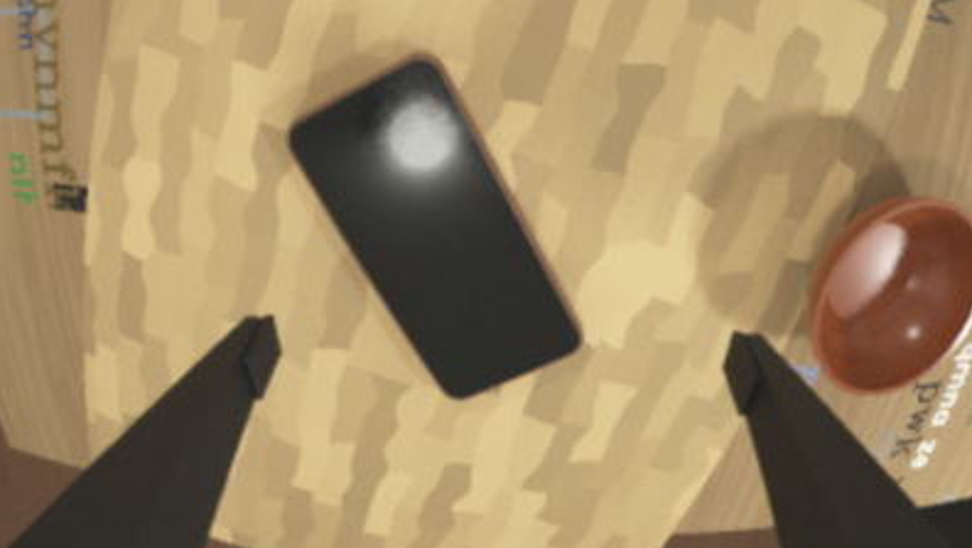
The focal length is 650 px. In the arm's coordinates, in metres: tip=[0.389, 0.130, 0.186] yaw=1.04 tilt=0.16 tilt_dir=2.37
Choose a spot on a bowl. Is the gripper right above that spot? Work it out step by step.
Bowl: at (897, 293)
Going straight down, the gripper lands at: (496, 192)
Gap right in the picture ≈ 0.198 m
Gap up in the picture ≈ -0.049 m
Picture right, in the arm's axes = (cos(yaw), sin(yaw)) = (cos(1.04), sin(1.04)) = (0.506, 0.862)
Picture up, in the arm's axes = (-sin(yaw), cos(yaw)) = (-0.862, 0.506)
Move = gap right · picture right + gap up · picture up = 0.198 · (0.506, 0.862) + (-0.049) · (-0.862, 0.506) = (0.142, 0.146) m
Target = tip + move = (0.389, 0.130) + (0.142, 0.146) = (0.531, 0.276) m
Length of the move = √(0.142² + 0.146²) = 0.204 m
Lined up (within 0.02 m)? 0.204 ≥ 0.02, so no
